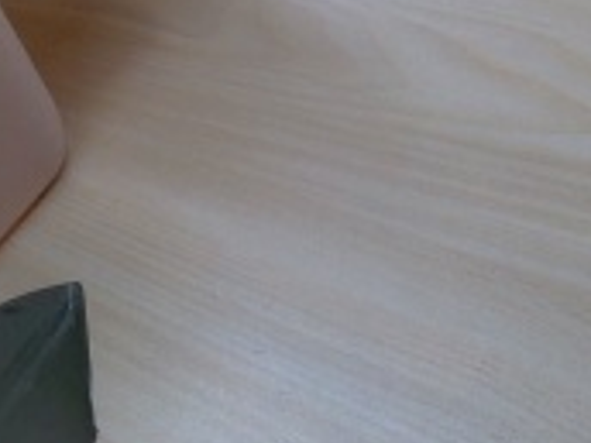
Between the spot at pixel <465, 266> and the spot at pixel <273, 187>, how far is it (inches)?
~2.2 inches
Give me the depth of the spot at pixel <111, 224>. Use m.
~0.203 meters
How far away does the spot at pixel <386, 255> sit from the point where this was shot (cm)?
~18.1 centimeters
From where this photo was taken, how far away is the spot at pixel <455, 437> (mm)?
~152 millimeters
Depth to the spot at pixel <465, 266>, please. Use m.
~0.175 meters
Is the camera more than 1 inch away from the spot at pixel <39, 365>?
yes
